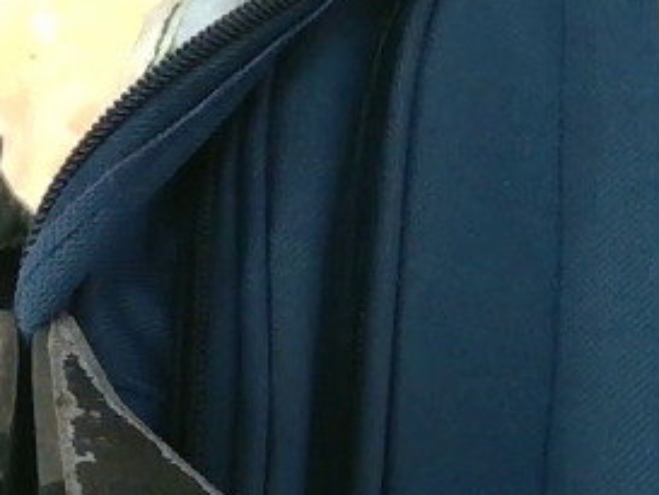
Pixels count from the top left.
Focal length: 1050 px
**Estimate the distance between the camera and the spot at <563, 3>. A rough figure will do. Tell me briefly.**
Depth: 21 cm.

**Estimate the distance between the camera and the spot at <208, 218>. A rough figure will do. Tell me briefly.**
Depth: 17 cm.

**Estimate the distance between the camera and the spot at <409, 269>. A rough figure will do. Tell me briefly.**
Depth: 17 cm.

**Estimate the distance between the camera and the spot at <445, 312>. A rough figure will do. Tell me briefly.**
Depth: 18 cm.

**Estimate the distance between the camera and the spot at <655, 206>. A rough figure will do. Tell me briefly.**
Depth: 20 cm.

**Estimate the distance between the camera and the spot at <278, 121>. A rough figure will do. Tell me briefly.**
Depth: 17 cm.

